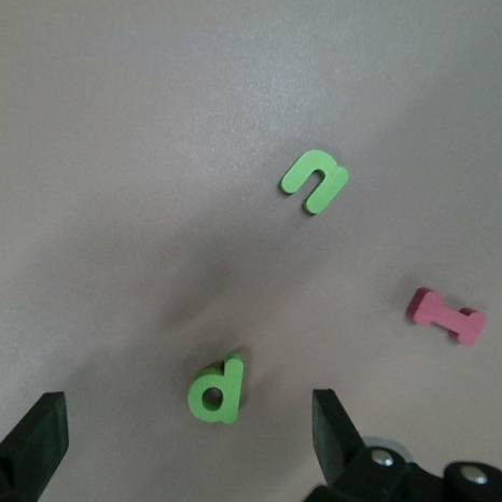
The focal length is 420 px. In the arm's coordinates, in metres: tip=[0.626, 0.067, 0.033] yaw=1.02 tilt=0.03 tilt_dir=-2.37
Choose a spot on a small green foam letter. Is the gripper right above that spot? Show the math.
Small green foam letter: at (211, 380)
Spot straight below the gripper: (196, 359)
Error right in the picture ≈ 0.007 m
Error up in the picture ≈ -0.007 m
Picture right, in the arm's axes = (cos(yaw), sin(yaw)) = (cos(1.02), sin(1.02)) = (0.523, 0.852)
Picture up, in the arm's axes = (-sin(yaw), cos(yaw)) = (-0.852, 0.523)
Move = error right × picture right + error up × picture up = 0.007 × (0.523, 0.852) + (-0.007) × (-0.852, 0.523) = (0.010, 0.002) m
Goal = tip + move = (0.626, 0.067) + (0.010, 0.002) = (0.636, 0.069) m
Distance to move = √(0.010² + 0.002²) = 0.010 m
Lined up (within 0.02 m)? 0.010 < 0.02, so yes
